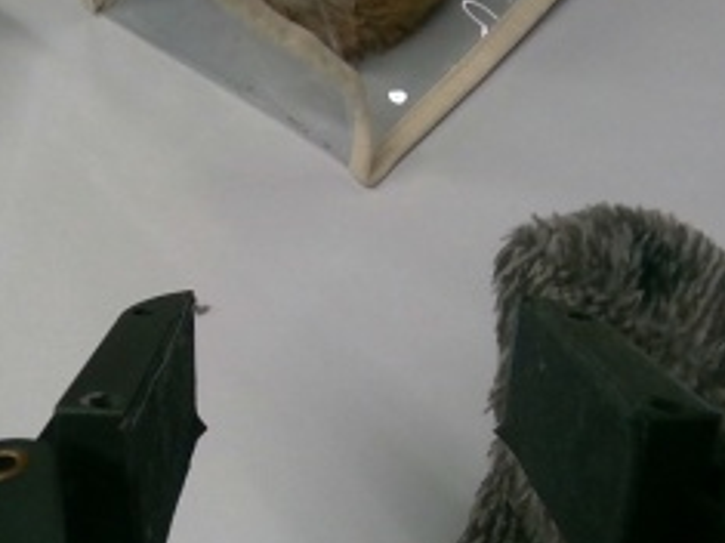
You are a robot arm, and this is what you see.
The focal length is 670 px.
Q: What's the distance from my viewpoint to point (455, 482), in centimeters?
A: It's about 16 centimeters away.
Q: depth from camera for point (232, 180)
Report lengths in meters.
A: 0.25 meters, roughly.
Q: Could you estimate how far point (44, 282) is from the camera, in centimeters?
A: The depth is 26 centimeters.
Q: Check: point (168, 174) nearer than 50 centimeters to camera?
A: yes
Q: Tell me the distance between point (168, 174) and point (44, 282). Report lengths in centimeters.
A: ~7 centimeters
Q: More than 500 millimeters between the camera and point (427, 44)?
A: no
